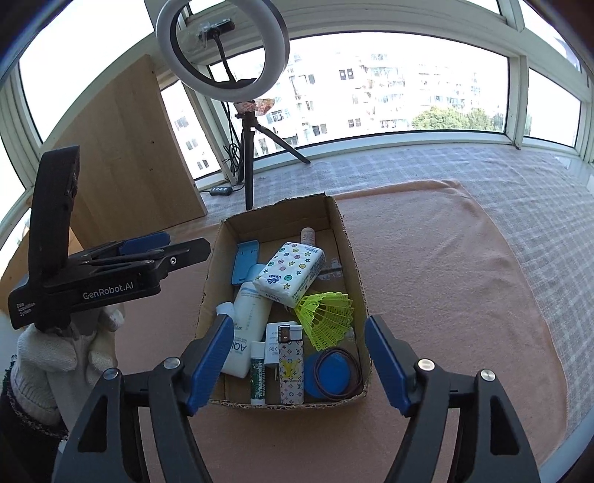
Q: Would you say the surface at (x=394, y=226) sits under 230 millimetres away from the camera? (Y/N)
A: N.
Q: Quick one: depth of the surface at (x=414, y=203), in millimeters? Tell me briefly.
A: 352 millimetres, roughly.
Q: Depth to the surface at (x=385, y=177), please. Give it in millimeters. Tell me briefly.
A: Maybe 425 millimetres.
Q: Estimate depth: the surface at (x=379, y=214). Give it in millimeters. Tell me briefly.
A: It's roughly 354 millimetres from the lens.
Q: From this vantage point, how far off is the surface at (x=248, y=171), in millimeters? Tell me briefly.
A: I'd say 423 millimetres.
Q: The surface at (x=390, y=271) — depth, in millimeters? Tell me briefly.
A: About 284 millimetres.
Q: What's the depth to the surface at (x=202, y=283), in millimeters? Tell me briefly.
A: 351 millimetres.
